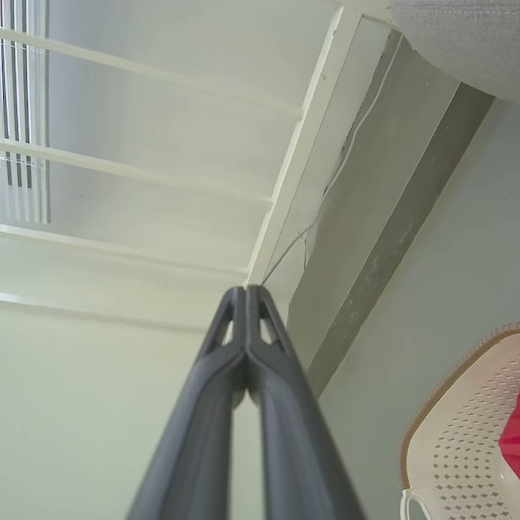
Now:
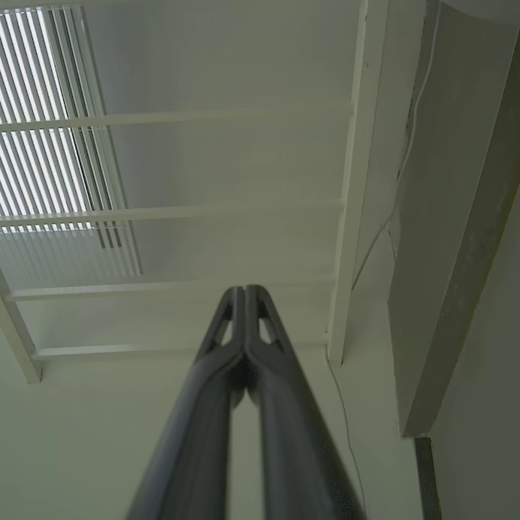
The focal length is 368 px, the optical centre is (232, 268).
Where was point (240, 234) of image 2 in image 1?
[164, 207]
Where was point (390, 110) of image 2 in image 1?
[332, 128]
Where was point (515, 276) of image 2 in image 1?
[399, 302]
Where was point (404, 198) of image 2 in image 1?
[325, 212]
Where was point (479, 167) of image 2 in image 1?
[394, 201]
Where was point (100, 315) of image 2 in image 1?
out of view
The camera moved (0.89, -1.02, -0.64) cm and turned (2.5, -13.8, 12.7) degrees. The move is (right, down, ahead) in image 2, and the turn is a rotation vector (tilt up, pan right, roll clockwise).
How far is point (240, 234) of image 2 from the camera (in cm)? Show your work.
Same point in image 1: (164, 207)
Lens distortion: small
Corrected for the turn = (164, 207) rotated by (-2.5, 13.8, -12.7) degrees = (243, 231)
Parallax in x = 243 − 240 = 3 px, too small to triangulate
Estimated depth ≈ 105.4 cm
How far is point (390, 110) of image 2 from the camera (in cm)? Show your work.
Same point in image 1: (332, 128)
Lens distortion: small
Corrected for the turn = (332, 128) rotated by (-2.5, 13.8, -12.7) degrees = (397, 104)
Parallax in x = 397 − 390 = 7 px, too small to triangulate
Estimated depth ≈ 83.1 cm
